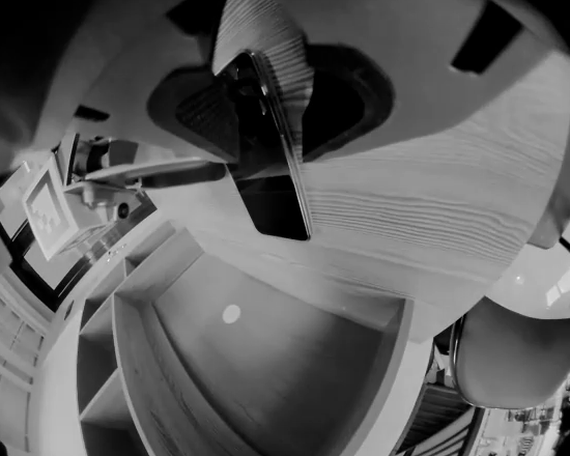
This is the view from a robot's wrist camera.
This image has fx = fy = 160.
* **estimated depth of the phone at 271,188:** 144mm
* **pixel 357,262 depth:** 157mm
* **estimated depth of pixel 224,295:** 378mm
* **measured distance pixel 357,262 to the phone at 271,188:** 117mm
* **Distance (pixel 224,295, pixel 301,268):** 268mm
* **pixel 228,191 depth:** 203mm
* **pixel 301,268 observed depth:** 230mm
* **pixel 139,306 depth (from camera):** 355mm
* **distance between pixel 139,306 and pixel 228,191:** 532mm
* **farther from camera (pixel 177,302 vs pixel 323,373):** pixel 177,302
